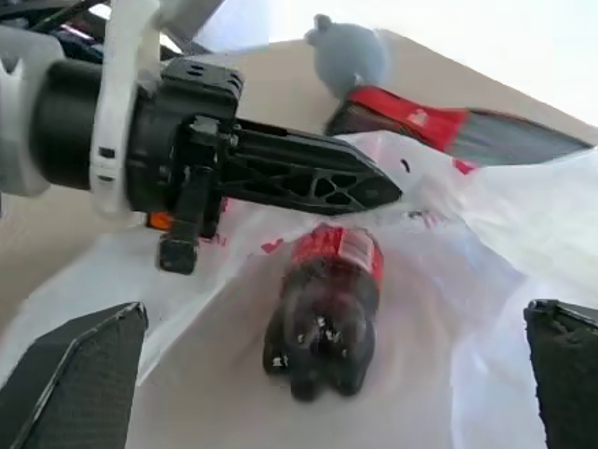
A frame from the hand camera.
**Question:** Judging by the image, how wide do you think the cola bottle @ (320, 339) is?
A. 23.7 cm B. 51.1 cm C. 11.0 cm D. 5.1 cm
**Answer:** D. 5.1 cm

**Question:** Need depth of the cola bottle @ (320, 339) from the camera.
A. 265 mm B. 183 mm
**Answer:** A. 265 mm

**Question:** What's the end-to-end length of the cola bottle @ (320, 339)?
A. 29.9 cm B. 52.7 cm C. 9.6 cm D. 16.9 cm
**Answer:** C. 9.6 cm

